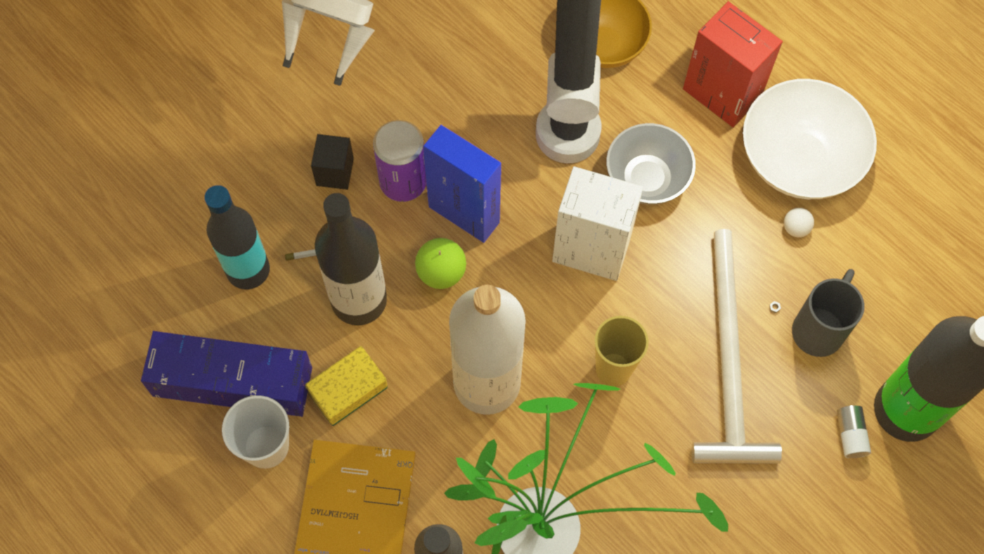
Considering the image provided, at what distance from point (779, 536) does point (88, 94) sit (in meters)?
1.127

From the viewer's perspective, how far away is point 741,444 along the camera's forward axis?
175.4cm

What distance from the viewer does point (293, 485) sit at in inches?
69.17

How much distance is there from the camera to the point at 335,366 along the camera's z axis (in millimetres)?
1777

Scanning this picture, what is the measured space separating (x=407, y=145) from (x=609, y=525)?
0.552 m

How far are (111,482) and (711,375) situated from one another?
78.6 cm

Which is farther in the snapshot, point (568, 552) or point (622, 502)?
point (622, 502)

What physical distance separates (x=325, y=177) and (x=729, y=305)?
0.571 m

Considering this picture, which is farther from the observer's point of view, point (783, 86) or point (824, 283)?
point (783, 86)

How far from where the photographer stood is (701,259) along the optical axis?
6.150ft

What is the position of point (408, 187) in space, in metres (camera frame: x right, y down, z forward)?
(-0.112, -0.121, 1.861)

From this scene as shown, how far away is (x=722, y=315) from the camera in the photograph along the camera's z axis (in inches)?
71.74

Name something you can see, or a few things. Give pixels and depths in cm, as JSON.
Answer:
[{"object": "bowl", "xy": [809, 138], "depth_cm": 193.9}, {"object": "ball", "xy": [798, 222], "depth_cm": 185.4}]

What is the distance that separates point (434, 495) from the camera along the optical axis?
175.3 centimetres

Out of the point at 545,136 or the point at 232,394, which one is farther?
the point at 545,136

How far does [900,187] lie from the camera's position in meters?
1.916

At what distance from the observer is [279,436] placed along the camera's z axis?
69.93 inches

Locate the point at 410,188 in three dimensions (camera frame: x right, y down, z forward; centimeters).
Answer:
(-11.0, -12.0, 186.5)
